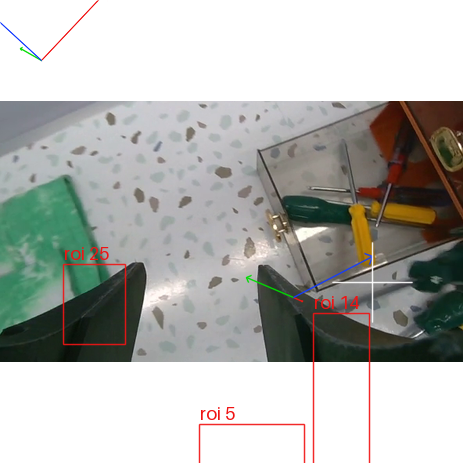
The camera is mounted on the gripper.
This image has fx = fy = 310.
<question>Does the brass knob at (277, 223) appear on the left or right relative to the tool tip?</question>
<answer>right</answer>
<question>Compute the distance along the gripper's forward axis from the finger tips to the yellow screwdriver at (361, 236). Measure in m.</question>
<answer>0.12</answer>
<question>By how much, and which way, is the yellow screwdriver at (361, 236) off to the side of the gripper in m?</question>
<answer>0.16 to the right</answer>
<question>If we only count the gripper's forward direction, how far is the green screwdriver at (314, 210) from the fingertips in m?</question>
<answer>0.16</answer>
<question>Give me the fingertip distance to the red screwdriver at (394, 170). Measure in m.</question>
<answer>0.30</answer>
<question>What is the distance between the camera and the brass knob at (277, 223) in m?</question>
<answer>0.34</answer>
